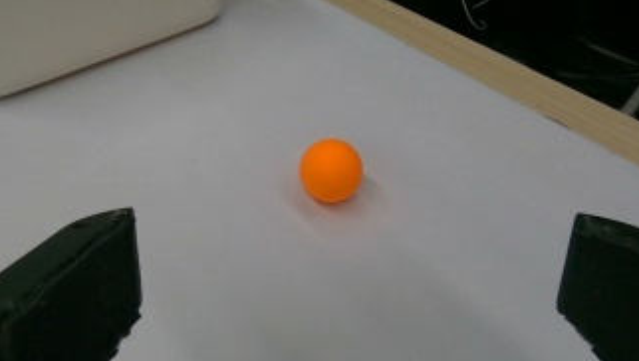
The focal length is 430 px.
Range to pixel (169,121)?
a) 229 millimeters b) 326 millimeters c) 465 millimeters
b)
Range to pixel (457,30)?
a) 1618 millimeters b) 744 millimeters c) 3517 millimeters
a)
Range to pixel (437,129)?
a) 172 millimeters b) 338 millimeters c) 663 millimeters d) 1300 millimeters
b)
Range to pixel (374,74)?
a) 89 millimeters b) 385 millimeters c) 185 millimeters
b)
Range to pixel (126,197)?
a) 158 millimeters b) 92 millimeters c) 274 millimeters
c)
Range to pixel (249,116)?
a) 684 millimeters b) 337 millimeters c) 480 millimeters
b)
